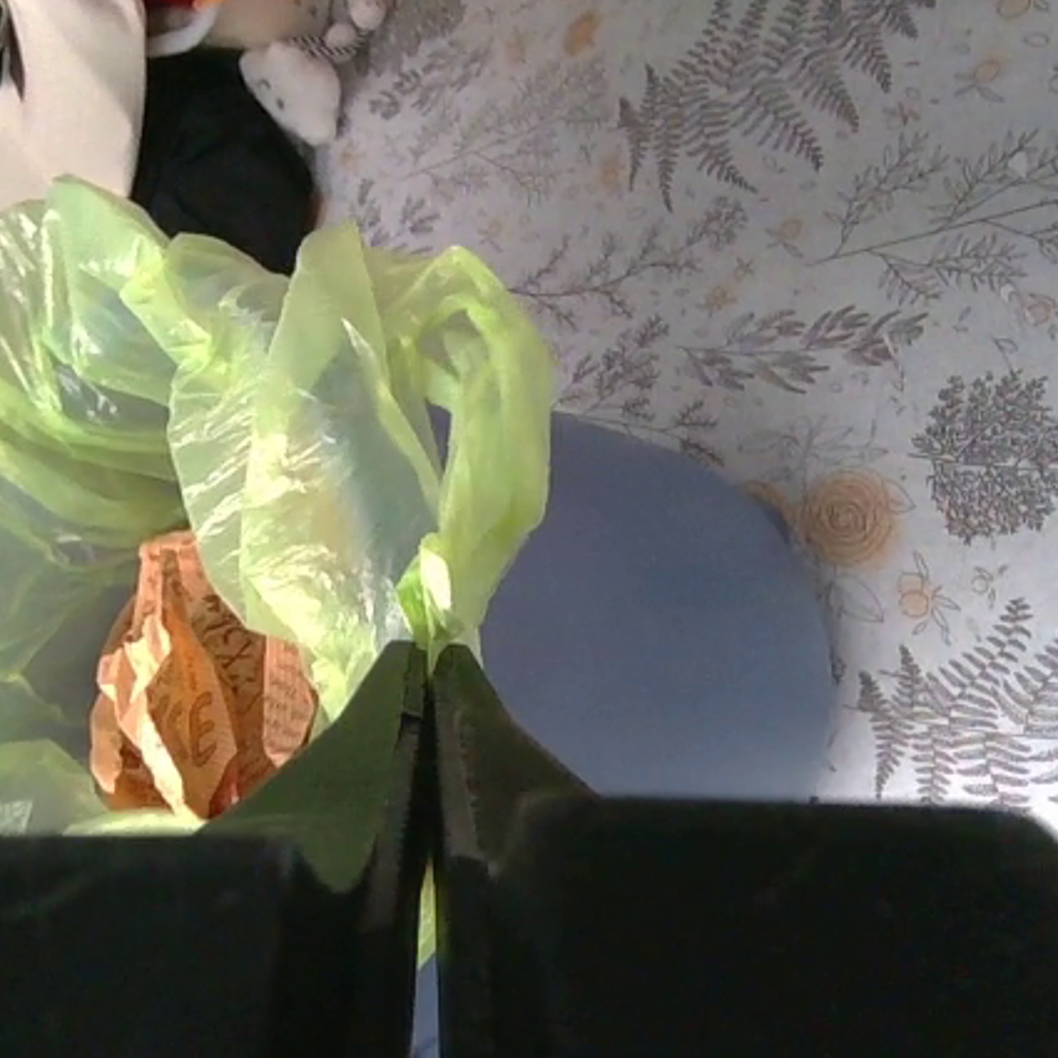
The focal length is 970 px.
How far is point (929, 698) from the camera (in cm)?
36.8
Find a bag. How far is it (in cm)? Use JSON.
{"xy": [217, 175], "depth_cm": 64.1}
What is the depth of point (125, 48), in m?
0.587
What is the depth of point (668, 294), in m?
0.458
